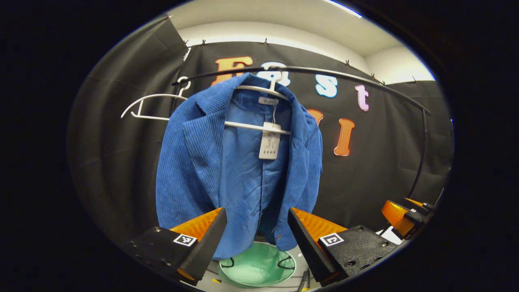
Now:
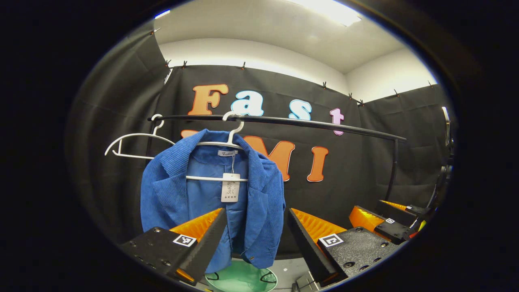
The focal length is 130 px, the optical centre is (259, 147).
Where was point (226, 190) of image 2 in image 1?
[266, 142]
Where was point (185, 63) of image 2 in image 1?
[204, 41]
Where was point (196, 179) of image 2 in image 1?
[234, 127]
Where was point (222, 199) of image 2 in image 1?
[260, 155]
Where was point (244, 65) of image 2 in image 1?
[266, 40]
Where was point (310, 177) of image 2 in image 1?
[337, 150]
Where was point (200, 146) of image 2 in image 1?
[241, 89]
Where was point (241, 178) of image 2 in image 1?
[282, 130]
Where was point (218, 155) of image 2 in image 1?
[258, 102]
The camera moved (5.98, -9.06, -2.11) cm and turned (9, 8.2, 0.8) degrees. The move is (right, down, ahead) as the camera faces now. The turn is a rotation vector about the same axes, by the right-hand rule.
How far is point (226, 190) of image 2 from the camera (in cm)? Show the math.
Match in image 1: (266, 142)
Lens distortion: too large to triangulate
Depth ≈ 31.6 cm
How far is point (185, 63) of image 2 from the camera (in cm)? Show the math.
Match in image 1: (204, 41)
Lens distortion: too large to triangulate
Depth ≈ 80.3 cm
